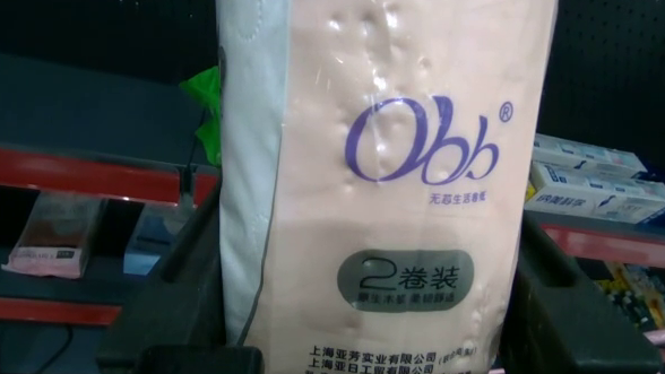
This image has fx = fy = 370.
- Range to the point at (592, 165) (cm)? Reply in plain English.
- In camera coordinates, the point at (592, 165) has a depth of 48.0 cm.
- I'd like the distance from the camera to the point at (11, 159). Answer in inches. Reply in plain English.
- Seen from the camera, the point at (11, 159) lies at a depth of 13.4 in.
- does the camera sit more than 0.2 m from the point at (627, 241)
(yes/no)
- Yes
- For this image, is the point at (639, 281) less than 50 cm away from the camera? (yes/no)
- No
